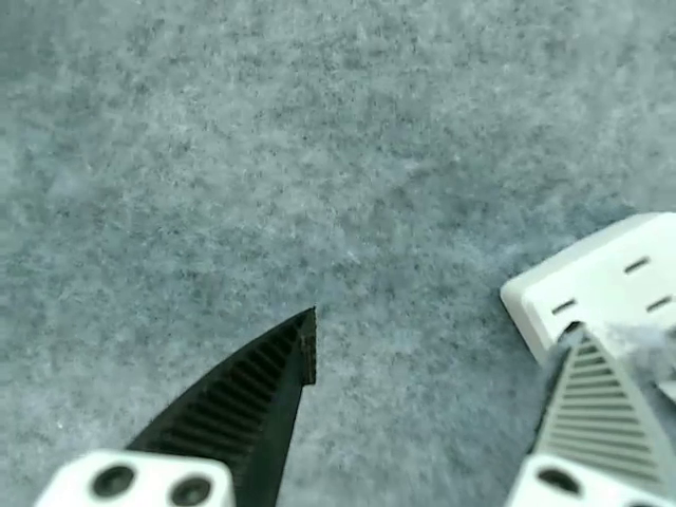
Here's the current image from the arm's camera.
The estimated depth of the point at 413,143 from the camera is 0.145 meters.
The depth of the point at 217,230 is 0.149 meters.
Looking through the camera, the point at 446,229 is about 0.145 meters away.
The point at 204,164 sits deeper in the scene than the point at 609,408, by 0.065 meters.
Looking through the camera, the point at 36,463 is about 0.156 meters away.
The estimated depth of the point at 109,100 from the camera is 0.151 meters.
